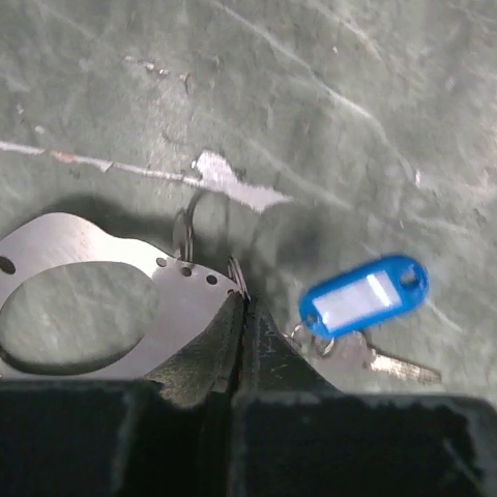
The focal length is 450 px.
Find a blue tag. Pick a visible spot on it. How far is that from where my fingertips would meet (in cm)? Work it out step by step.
Where the fingertips would meet: pixel (249, 304), depth ≈ 14.9 cm
Blue tag: pixel (380, 290), depth ≈ 15.7 cm
Ahead = object depth − fingertip depth = 15.7 − 14.9 = 0.8 cm
Right of the fingertips ≈ 4.6 cm
Down from the fingertips ≈ -0.4 cm
Total distance = √(ahead² + right² + down²) = √(0.8² + 4.6² + (-0.4)²) = 4.7 cm
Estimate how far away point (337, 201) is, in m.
0.148
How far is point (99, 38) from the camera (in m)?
0.136
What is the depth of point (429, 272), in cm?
15.5
